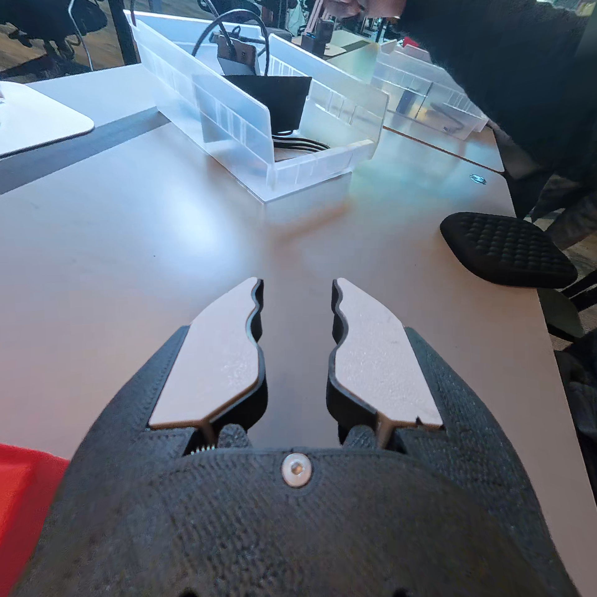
Less than 100 centimeters between the lens and pixel (x=419, y=111)?

yes

Estimate how far pixel (x=46, y=380) lies from pixel (x=113, y=336) in the physical scene.

That's roughly 4.2 centimeters.

Please report the distance between the lens and pixel (x=46, y=380).

Somewhere near 16.0 centimeters.

